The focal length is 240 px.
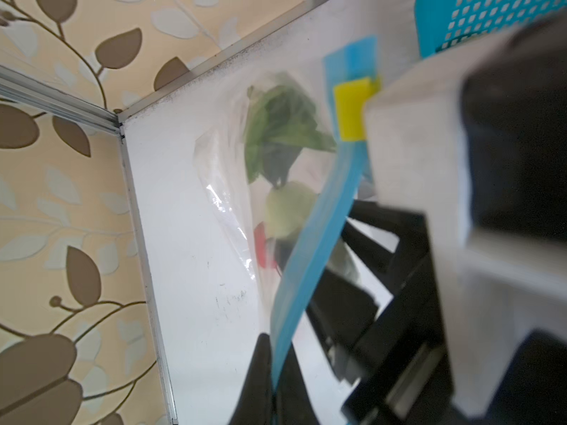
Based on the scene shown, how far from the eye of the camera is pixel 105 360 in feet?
1.378

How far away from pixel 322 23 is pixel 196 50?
25.0 cm

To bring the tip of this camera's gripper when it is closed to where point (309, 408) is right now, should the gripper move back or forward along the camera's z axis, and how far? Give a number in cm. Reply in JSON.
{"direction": "back", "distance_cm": 3.2}

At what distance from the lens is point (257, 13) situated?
0.429 m

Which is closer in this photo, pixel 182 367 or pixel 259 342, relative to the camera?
pixel 259 342

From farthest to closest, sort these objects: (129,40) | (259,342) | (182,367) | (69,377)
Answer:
1. (182,367)
2. (129,40)
3. (69,377)
4. (259,342)

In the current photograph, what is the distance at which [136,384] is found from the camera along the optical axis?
462 millimetres

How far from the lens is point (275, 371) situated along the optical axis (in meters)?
0.072

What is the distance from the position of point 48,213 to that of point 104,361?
0.871 ft

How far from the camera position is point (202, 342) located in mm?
458

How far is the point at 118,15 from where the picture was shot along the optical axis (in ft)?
1.210

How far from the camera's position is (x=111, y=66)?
0.443 metres

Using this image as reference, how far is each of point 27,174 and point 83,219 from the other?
0.102 m

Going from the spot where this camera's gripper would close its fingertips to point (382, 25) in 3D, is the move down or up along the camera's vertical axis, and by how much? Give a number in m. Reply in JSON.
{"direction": "up", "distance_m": 0.319}

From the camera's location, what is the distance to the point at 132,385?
1.492ft

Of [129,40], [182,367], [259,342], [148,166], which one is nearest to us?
[259,342]

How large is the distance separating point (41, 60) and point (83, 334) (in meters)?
0.448

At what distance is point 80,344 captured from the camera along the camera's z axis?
0.392 m

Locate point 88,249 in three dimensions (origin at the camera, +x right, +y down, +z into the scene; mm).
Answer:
(-369, 65, 433)

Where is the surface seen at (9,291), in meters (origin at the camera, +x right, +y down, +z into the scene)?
(-0.393, 0.106, 0.323)

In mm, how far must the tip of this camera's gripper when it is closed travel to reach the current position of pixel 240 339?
385

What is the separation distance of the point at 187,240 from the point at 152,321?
201mm

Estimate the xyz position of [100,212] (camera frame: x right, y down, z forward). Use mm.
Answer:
(-374, 0, 467)

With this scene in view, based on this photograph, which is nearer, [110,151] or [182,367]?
[182,367]

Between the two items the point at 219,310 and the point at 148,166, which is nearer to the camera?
the point at 219,310

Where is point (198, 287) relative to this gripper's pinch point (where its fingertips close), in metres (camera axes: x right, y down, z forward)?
(-0.163, 0.087, 0.369)

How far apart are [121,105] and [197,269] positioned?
401 millimetres
